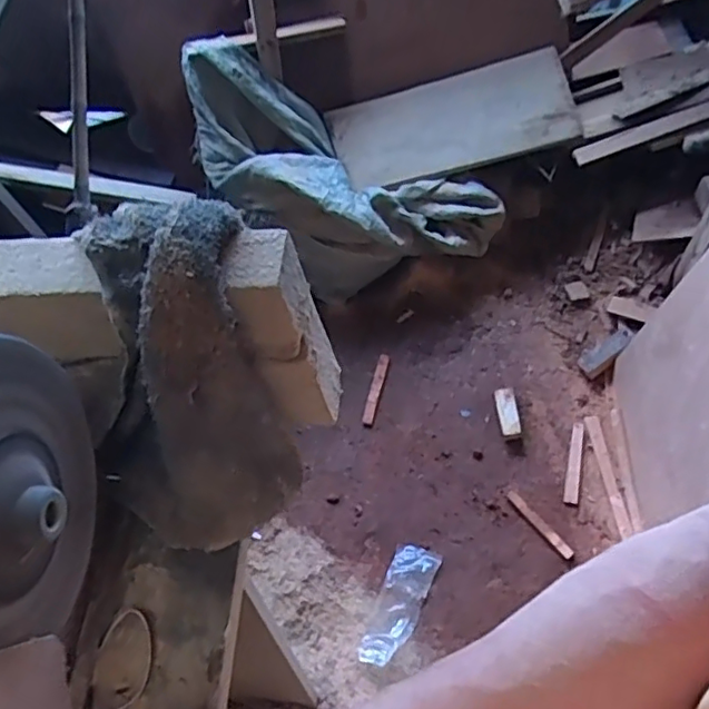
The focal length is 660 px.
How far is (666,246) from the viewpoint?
161.2cm

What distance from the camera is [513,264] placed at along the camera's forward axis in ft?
5.66

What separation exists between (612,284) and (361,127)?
0.73 m

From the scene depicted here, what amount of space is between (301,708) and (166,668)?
0.89 meters

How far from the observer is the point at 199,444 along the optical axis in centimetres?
37.5

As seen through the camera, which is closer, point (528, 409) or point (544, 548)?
point (544, 548)

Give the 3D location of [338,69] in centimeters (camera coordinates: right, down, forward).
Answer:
(-3.8, -69.4, 162.2)

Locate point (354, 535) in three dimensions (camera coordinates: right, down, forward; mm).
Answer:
(0, 387, 1406)

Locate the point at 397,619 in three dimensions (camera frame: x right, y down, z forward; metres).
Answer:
(0.086, 0.527, 1.310)

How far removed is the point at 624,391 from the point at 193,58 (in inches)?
48.87

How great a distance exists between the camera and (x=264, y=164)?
1501 millimetres

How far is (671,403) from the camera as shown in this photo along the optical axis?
1321 mm

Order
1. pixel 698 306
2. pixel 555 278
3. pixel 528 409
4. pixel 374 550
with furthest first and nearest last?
pixel 555 278, pixel 528 409, pixel 374 550, pixel 698 306

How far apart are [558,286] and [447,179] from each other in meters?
0.39

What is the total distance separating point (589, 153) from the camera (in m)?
1.54

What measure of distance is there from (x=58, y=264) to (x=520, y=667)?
1.071ft

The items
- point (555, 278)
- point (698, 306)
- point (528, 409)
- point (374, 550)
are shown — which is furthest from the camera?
point (555, 278)

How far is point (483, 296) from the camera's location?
1.71m

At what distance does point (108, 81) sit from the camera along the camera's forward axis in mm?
1678

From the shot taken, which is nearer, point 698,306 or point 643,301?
point 698,306

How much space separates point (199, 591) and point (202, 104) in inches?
53.91

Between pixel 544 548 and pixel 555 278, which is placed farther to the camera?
pixel 555 278

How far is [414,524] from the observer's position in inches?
55.94
